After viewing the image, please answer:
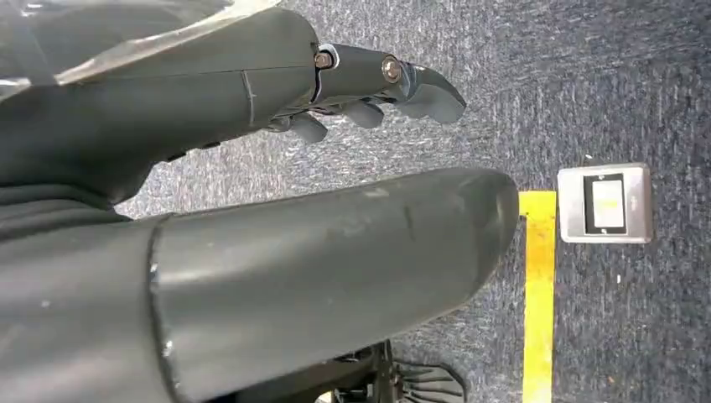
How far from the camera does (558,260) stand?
0.579 m

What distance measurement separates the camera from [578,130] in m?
0.566

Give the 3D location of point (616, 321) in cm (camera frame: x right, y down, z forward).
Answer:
(39.0, 18.1, 54.3)

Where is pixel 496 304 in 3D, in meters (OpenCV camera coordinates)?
(0.237, 0.177, 0.628)

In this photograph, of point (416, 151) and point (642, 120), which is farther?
point (416, 151)

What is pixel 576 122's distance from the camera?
1.862 ft

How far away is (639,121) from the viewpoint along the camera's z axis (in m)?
0.527

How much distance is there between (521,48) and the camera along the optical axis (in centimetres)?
60.7

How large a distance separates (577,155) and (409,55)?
1.180 ft

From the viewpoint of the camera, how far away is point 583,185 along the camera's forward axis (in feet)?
1.832

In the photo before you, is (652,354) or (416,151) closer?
(652,354)

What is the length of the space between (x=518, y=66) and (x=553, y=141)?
14.2 cm

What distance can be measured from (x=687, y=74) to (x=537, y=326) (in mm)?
431

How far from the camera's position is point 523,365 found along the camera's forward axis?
1.993 feet

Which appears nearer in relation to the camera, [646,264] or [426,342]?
[646,264]

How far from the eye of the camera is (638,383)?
53.2 cm

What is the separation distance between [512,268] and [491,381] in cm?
20.8

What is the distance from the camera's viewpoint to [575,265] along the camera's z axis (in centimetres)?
56.7

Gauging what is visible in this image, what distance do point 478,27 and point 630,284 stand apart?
19.37 inches

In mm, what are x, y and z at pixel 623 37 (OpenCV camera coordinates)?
(396, -251, 537)

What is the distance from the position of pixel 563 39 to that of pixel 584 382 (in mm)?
550
